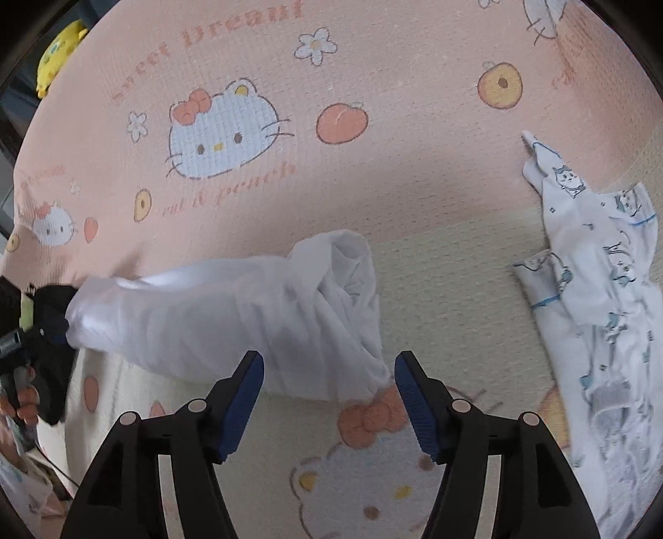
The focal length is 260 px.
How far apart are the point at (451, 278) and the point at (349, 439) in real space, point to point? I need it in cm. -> 13.6 cm
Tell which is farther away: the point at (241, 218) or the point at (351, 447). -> The point at (241, 218)
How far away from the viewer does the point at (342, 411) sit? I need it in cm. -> 15.4 cm
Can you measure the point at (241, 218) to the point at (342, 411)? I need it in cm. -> 22.8 cm
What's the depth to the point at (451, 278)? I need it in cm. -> 17.8 cm
